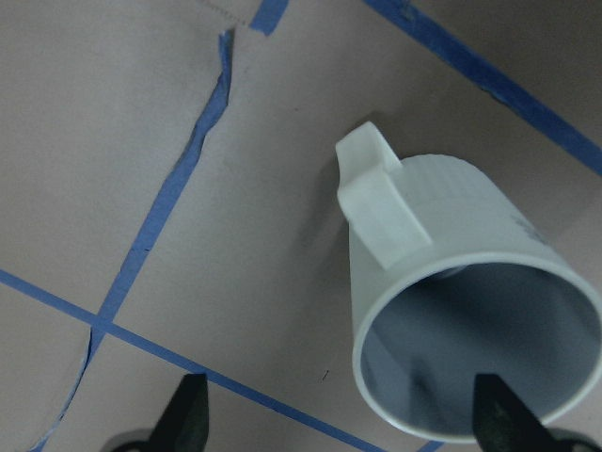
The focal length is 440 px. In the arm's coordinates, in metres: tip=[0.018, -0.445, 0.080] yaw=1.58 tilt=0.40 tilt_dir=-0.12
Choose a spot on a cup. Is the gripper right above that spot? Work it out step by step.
Cup: pixel (468, 308)
Going straight down, the gripper lands at: (334, 252)
Gap right in the picture: about 0.068 m
Gap up in the picture: about -0.016 m
Picture right, in the arm's axes = (cos(yaw), sin(yaw)) = (cos(1.58), sin(1.58)) = (-0.009, 1.000)
Picture up, in the arm's axes = (-sin(yaw), cos(yaw)) = (-1.000, -0.009)
Move = gap right * picture right + gap up * picture up = 0.068 * (-0.009, 1.000) + (-0.016) * (-1.000, -0.009) = (0.015, 0.068) m
Target = tip + move = (0.018, -0.445) + (0.015, 0.068) = (0.033, -0.377) m
Distance to move = sqrt(0.015^2 + 0.068^2) = 0.070 m
Lined up (within 0.02 m)? 0.070 >= 0.02, so no
